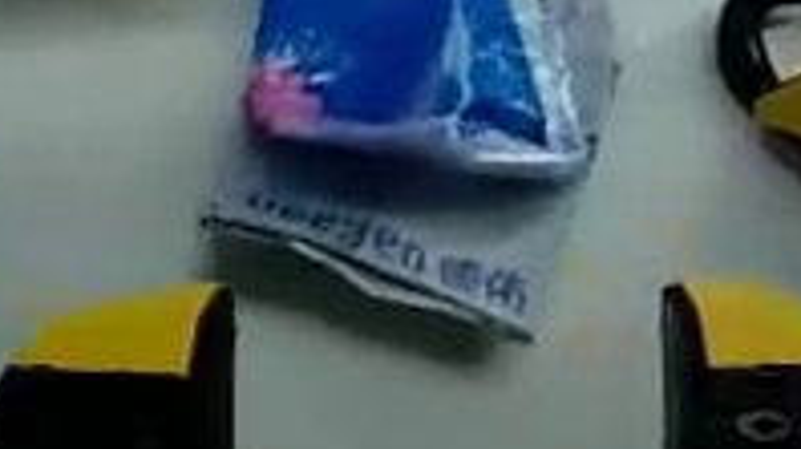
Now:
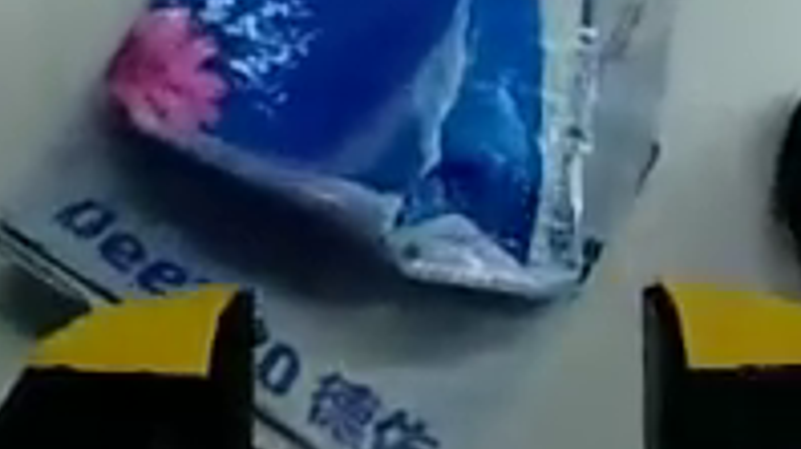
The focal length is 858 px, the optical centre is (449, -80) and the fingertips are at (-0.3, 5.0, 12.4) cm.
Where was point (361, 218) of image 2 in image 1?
[434, 139]
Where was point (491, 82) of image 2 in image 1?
[488, 51]
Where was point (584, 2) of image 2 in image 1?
out of view
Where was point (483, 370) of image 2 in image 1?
[541, 233]
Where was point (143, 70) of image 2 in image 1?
[268, 99]
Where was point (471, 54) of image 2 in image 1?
[471, 34]
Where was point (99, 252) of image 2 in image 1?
[279, 215]
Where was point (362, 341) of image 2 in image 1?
[459, 232]
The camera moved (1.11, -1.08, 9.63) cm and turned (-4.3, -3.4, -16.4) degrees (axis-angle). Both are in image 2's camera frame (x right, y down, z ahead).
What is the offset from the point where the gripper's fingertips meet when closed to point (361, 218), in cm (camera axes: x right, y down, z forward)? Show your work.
Same point in image 1: (434, 139)
Lens distortion: small
Without the rotation = (434, 139) rotated by (4.3, 3.4, 16.4) degrees = (433, 66)
Disparity in y = 66 - 218 = -152 px
Pixels from centre = 66 - (-80) = 146 px
Depth = (focal length * move down - pixels from centre * move ahead) / disparity = (858 * (-1.08) - 146 * 9.63) / (-152) = (-926.64 - 1405.98) / (-152) = -2332.62 / (-152) = 15.3 cm
Right of the camera ≈ -1.7 cm
Down from the camera ≈ 5.6 cm
From the fingertips = (right, down, depth) - fingertips = (-1.7, 5.6, 15.3) - (-0.3, 5.0, 12.4) = (-1.4, 0.6, 2.9) cm
Is that point where the fingertips would close? no
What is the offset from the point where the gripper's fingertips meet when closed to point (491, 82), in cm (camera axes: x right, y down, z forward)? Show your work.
Same point in image 1: (488, 51)
Lens distortion: small
Without the rotation = (488, 51) rotated by (4.3, 3.4, 16.4) degrees = (509, 0)
Disparity in y = 0 - 82 = -82 px
Pixels from centre = 0 - (-80) = 80 px
Depth = (focal length * move down - pixels from centre * move ahead) / disparity = (858 * (-1.08) - 80 * 9.63) / (-82) = (-926.64 - 770.4) / (-82) = -1697.04 / (-82) = 20.7 cm
Right of the camera = (x - centre x) * depth / focal length = (491 - 449) * 20.7 / 858 = 1.0 cm
Down from the camera = (y - centre y) * depth / focal length = (82 - (-80)) * 20.7 / 858 = 3.9 cm
From the fingertips = (right, down, depth) - fingertips = (1.0, 3.9, 20.7) - (-0.3, 5.0, 12.4) = (1.3, -1.1, 8.3) cm
Is that point where the fingertips would close? no
